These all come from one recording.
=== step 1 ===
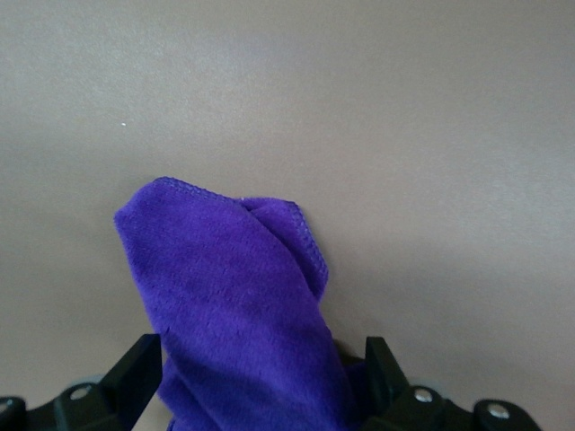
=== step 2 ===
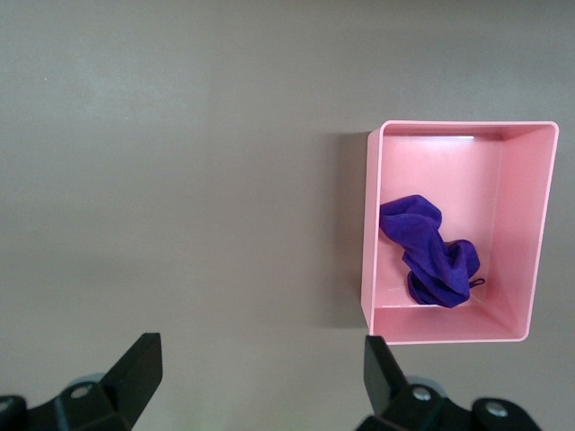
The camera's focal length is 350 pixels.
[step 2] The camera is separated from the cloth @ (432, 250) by 52.7 cm.
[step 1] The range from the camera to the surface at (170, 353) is 14.5 cm.
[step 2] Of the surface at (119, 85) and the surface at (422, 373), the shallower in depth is the surface at (119, 85).
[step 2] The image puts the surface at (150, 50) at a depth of 51.3 cm.
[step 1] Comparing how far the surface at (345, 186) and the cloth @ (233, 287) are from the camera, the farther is the surface at (345, 186).
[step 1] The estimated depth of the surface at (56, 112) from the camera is 17.7 cm.
